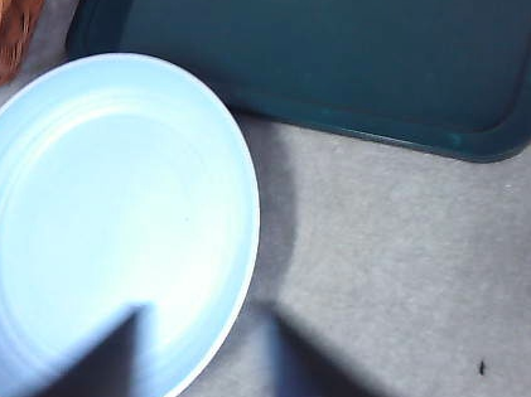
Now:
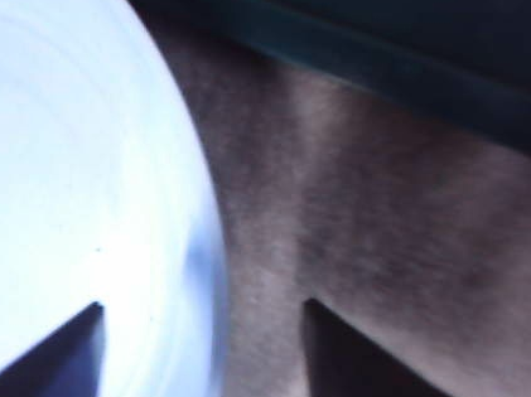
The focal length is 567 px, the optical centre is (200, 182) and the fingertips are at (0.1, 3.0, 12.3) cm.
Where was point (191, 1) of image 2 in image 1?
[236, 98]
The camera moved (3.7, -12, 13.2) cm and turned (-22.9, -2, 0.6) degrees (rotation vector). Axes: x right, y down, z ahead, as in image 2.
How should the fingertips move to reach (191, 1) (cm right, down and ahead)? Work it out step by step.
In image 1: (236, 98)
Lens distortion: small
Corrected for the turn = (236, 98) rotated by (22.9, 2, -0.6) degrees = (261, -164)
Disparity in y = -164 - 1 = -165 px
Pixels from centre = -164 - 182 = -346 px
Depth = (focal length * move down - pixels from centre * move ahead) / disparity = (567 * (-12) - (-346) * 13.2) / (-165) = (-6804 - (-4567.2)) / (-165) = -2236.8 / (-165) = 13.6 cm
Right of the camera = (x - centre x) * depth / focal length = (191 - 200) * 13.6 / 567 = -0.2 cm
Down from the camera = (y - centre y) * depth / focal length = (1 - 182) * 13.6 / 567 = -4.3 cm
Offset = (right, down, depth) - fingertips = (-0.2, -4.3, 13.6) - (0.1, 3.0, 12.3) = (-0.3, -7.3, 1.3) cm
Would closing now pinch that exact spot? no
